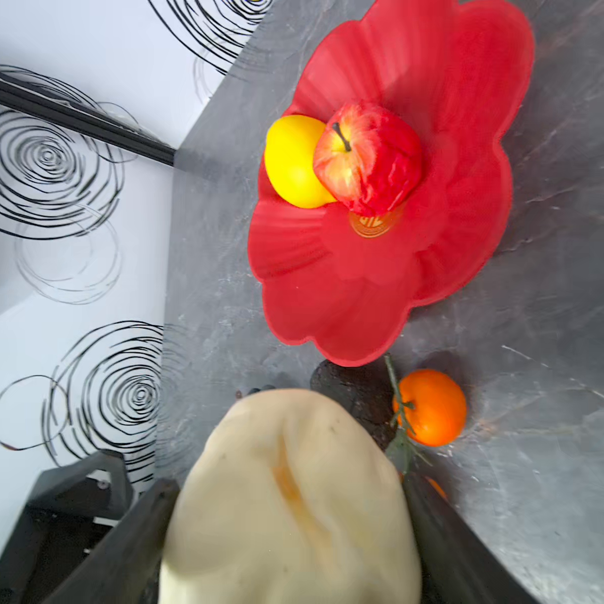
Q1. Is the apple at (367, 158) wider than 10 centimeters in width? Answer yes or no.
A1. No.

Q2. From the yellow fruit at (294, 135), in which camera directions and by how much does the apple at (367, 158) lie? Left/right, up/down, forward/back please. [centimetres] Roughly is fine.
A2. 5 centimeters to the right / 4 centimeters down / 7 centimeters back.

